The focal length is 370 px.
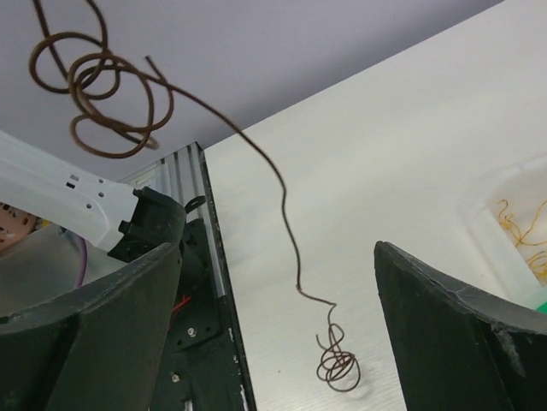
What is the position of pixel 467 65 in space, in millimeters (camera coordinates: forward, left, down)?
(577, -308, -221)

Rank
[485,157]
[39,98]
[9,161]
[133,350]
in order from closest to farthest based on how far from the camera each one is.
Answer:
[133,350]
[9,161]
[485,157]
[39,98]

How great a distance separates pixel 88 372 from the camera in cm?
7.9

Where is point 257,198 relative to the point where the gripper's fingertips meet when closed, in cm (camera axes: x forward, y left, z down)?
(41.9, 2.4, -2.8)

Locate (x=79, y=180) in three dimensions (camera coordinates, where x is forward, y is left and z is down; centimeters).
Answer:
(37.5, 19.7, -2.6)

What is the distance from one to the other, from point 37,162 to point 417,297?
37.3 centimetres

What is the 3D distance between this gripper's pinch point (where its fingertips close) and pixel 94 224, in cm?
29.2

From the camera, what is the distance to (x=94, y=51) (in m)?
0.583

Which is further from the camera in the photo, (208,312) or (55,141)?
(55,141)

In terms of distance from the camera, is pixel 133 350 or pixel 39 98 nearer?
pixel 133 350

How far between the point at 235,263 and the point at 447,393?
0.435m

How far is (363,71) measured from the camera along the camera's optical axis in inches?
26.35

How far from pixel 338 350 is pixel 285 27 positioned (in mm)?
520

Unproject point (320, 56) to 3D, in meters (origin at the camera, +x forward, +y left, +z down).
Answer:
(0.680, -0.086, -0.274)

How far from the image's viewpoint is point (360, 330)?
15.23 inches

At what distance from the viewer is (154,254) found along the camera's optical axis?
0.126 metres

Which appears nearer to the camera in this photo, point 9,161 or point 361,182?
point 9,161

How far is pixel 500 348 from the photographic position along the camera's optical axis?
6.4cm

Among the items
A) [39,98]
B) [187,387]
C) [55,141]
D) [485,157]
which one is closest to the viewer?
[187,387]

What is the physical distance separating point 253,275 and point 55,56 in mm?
458

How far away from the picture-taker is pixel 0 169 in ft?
1.090

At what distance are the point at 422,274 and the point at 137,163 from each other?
71.1cm

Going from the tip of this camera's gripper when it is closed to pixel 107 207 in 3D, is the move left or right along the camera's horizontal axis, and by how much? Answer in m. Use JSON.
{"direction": "left", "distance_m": 0.172}

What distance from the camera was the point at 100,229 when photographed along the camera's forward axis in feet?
1.246

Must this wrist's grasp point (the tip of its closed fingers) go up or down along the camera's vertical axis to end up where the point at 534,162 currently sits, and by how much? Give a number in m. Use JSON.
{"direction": "up", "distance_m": 0.058}

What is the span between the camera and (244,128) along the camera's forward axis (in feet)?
2.427

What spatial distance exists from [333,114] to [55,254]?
0.554 meters
